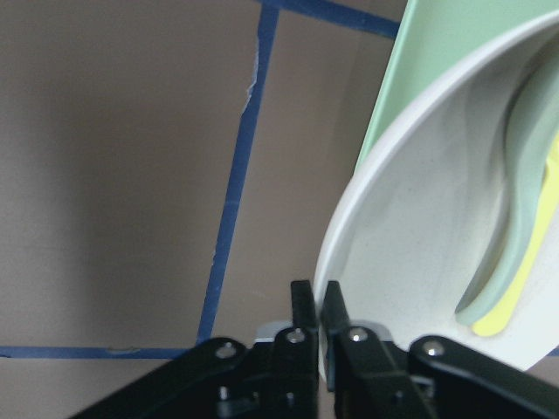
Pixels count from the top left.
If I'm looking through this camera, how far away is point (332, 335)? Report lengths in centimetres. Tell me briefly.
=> The distance between the lens and point (332, 335) is 12.1 centimetres.
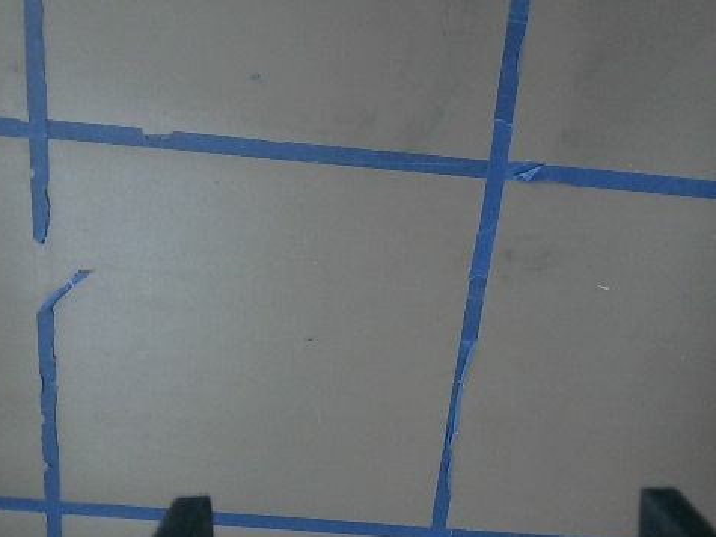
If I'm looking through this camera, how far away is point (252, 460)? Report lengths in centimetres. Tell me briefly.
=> The distance between the lens and point (252, 460) is 43.8 centimetres.
